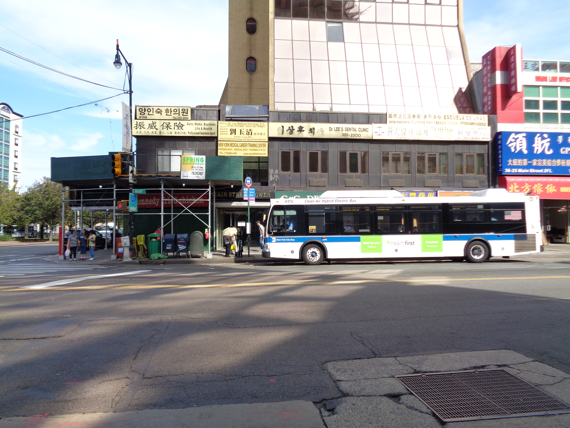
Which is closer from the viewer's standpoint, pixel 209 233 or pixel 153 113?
pixel 209 233

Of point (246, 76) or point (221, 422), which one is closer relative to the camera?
point (221, 422)

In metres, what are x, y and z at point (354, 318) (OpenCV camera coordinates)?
(1.22, 1.83, 6.50)

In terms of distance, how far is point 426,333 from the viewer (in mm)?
5660

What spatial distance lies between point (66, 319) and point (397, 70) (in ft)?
94.4

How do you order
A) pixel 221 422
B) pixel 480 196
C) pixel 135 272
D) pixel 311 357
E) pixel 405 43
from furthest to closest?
1. pixel 405 43
2. pixel 480 196
3. pixel 135 272
4. pixel 311 357
5. pixel 221 422

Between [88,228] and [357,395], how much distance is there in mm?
31101

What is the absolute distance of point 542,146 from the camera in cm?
2570

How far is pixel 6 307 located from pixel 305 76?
24714mm

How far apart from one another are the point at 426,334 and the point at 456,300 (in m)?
2.75

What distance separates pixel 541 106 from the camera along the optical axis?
1068 inches

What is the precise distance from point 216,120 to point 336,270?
15.7 m

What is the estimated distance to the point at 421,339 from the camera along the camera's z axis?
5398 mm

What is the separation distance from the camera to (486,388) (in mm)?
3775

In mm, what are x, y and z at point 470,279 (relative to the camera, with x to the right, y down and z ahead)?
(5323, 1887, 10641)

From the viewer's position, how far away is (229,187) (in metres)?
24.6

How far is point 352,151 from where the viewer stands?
25.6 meters

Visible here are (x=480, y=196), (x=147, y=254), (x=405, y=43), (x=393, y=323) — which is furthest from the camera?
(x=405, y=43)

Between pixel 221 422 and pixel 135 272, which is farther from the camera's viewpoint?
pixel 135 272

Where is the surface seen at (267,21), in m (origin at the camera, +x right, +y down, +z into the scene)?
(-1.58, -17.10, 33.06)

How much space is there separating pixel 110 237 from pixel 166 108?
1290cm

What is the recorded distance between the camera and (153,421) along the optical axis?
3.23 metres

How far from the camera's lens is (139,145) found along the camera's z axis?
2480 cm
